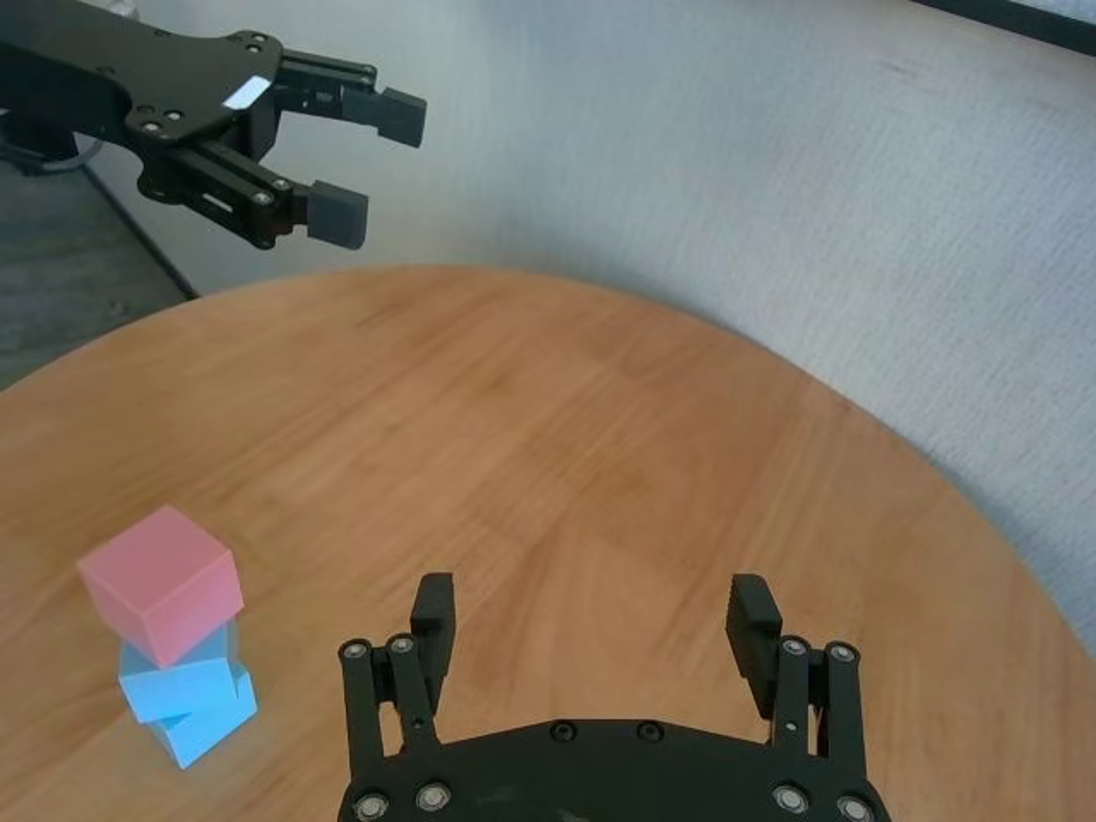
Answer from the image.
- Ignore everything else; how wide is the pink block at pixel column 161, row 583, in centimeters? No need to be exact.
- ~4 centimeters
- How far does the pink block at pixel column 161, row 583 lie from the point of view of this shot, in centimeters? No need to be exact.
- ~19 centimeters
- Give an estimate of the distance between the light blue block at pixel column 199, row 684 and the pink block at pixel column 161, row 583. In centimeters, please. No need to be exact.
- ~4 centimeters
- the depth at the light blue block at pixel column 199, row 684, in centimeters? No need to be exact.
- ~21 centimeters
